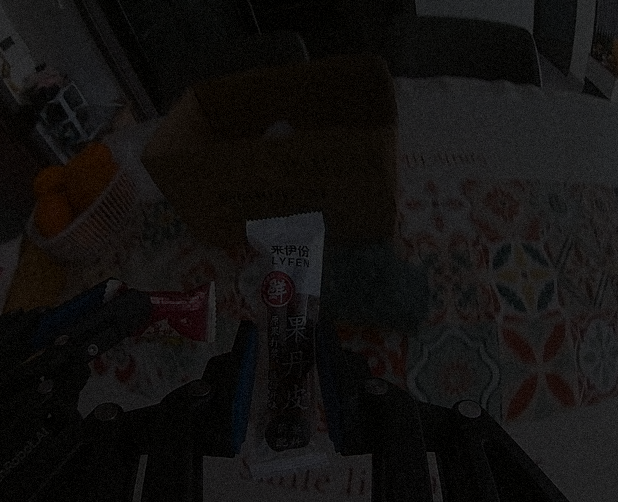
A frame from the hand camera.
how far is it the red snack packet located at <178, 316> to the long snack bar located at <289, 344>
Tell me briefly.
Somewhere around 2.4 inches.
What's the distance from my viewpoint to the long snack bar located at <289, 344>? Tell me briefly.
Around 4.4 inches.
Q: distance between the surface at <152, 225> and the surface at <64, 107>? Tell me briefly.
Best guess: 63.1 inches.
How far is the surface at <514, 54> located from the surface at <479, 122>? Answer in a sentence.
It comes to 11.5 inches.
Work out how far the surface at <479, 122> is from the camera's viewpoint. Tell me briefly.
16.6 inches.
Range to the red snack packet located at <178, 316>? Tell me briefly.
About 5.4 inches.
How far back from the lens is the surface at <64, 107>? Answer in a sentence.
It's 48.2 inches away.
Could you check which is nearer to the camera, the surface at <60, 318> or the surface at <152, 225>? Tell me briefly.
Closer: the surface at <60, 318>
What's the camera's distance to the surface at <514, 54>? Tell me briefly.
18.5 inches or so.
